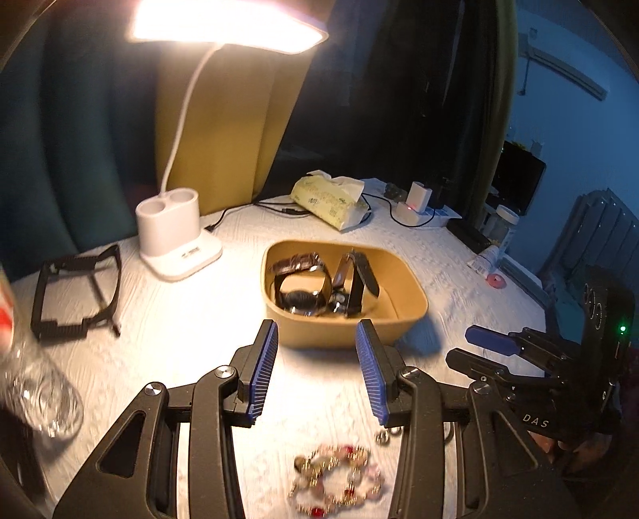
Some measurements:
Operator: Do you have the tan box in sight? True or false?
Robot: true
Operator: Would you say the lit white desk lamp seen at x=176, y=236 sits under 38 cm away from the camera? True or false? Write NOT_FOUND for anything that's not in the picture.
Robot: true
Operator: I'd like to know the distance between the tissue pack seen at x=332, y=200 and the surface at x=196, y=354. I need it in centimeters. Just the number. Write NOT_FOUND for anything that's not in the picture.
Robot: 30.7
